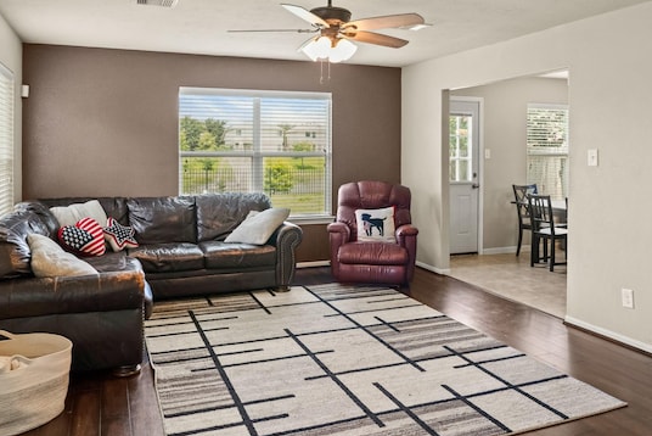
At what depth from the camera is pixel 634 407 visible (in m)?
3.11

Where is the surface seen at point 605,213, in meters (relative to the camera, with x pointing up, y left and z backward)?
(0.03, -2.05, -4.36)

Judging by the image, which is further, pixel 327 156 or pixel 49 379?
pixel 327 156

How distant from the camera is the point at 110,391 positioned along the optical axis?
3.32 meters

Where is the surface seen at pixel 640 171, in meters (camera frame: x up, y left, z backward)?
(0.32, -2.15, -4.07)

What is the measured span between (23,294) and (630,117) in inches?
159

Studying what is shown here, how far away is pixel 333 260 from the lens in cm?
591

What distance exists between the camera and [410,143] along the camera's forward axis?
7089 millimetres

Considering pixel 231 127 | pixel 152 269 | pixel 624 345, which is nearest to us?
pixel 624 345

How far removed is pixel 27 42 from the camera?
558 centimetres

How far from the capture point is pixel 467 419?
9.63 ft

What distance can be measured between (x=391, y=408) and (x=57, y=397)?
66.0 inches

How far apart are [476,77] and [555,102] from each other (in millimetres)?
2874

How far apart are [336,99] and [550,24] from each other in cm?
278

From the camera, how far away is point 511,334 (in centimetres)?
437

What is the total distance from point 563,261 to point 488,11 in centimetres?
394

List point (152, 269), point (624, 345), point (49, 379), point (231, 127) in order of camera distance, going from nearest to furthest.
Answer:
point (49, 379) < point (624, 345) < point (152, 269) < point (231, 127)

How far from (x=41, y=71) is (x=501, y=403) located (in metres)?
5.09

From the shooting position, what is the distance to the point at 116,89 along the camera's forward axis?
5.96 meters

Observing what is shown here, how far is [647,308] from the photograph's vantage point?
13.3ft

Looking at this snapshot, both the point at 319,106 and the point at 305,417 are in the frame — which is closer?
the point at 305,417

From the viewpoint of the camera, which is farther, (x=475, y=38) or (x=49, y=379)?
(x=475, y=38)

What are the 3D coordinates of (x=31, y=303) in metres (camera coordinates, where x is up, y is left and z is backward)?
(-0.47, 1.63, -3.26)
